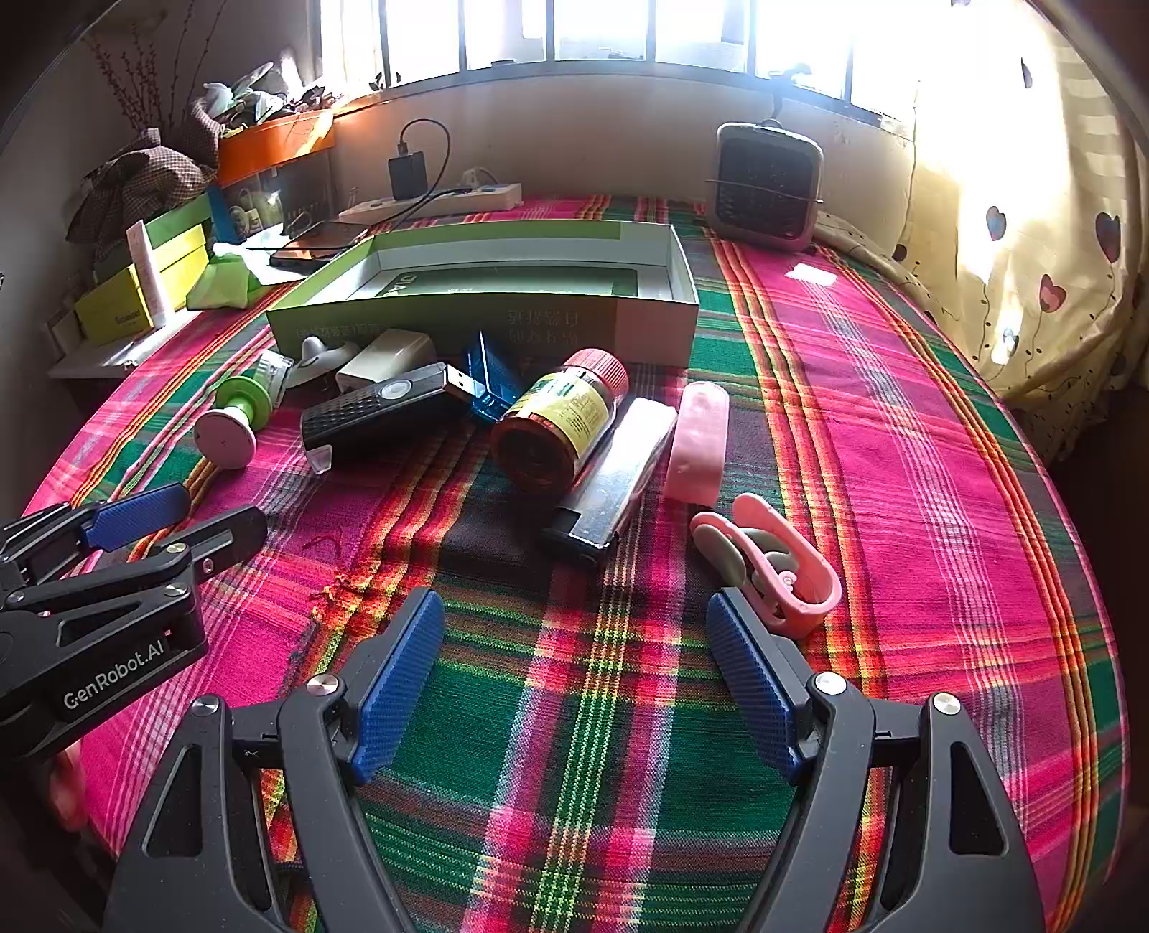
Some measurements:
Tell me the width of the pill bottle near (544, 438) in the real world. 2.9 cm
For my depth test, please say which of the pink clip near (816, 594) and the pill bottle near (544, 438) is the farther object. the pill bottle
